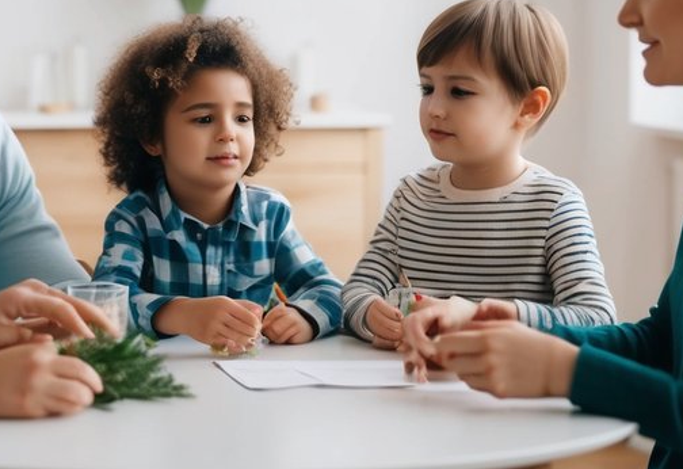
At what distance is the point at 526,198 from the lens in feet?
7.53

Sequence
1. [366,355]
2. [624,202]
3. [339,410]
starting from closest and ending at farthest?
1. [339,410]
2. [366,355]
3. [624,202]

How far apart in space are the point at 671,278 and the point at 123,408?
2.24 ft

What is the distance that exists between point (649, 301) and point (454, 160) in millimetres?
2535

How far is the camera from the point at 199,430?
5.15 ft

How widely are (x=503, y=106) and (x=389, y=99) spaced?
263 centimetres

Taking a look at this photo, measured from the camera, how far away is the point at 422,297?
6.43 ft

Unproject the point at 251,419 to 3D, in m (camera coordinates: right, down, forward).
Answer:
(-0.09, 0.18, 1.63)

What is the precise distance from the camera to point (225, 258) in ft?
7.87

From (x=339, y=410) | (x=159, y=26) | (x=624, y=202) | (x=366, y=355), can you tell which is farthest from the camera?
(x=624, y=202)

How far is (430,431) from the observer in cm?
157

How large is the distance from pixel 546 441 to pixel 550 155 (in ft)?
11.6

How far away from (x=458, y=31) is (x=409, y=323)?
0.58 meters

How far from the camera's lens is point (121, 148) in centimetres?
249

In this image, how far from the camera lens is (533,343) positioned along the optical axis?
5.47 feet

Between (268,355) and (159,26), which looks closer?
(268,355)

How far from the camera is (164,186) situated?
95.2 inches

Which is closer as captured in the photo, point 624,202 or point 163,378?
point 163,378

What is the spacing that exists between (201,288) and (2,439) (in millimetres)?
905

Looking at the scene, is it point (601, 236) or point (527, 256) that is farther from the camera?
point (601, 236)

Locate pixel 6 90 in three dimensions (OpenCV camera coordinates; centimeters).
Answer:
(-95, -41, 466)

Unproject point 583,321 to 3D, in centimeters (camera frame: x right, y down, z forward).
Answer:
(30, 11, 212)

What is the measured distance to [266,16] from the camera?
4814mm
